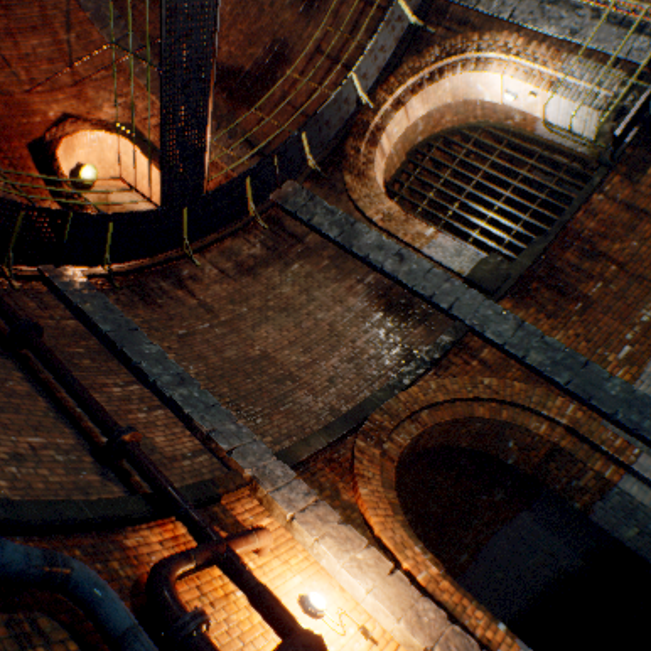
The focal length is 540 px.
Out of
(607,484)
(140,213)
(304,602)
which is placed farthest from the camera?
(140,213)

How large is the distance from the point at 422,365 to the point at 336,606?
4895mm

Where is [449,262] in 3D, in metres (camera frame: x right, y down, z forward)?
(2.27, -1.14, 10.85)

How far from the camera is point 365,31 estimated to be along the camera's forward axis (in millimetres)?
13177

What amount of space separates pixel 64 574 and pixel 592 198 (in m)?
10.8

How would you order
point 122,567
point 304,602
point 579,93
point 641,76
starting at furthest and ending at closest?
point 579,93 > point 641,76 > point 304,602 > point 122,567

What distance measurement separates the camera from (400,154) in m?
14.9

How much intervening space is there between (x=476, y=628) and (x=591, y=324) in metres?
5.96

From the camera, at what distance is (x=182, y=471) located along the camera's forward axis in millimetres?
5961

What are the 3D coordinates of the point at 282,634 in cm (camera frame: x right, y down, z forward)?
(-35, 250, 412)

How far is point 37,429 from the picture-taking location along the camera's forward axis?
495cm

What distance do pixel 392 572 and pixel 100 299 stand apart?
5.89 m

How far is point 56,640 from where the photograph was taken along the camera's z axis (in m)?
2.82

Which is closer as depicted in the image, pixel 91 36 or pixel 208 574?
pixel 208 574

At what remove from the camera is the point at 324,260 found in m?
11.2

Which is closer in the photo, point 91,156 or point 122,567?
point 122,567

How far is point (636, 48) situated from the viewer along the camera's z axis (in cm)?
1065

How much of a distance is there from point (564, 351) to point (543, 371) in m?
0.52

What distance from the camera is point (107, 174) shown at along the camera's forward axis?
12596 millimetres

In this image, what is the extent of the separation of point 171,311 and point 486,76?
812cm

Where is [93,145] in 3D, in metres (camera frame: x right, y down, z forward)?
(-5.28, -4.01, 12.04)

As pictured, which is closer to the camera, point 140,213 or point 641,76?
point 140,213

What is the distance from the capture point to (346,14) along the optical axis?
43.6 ft
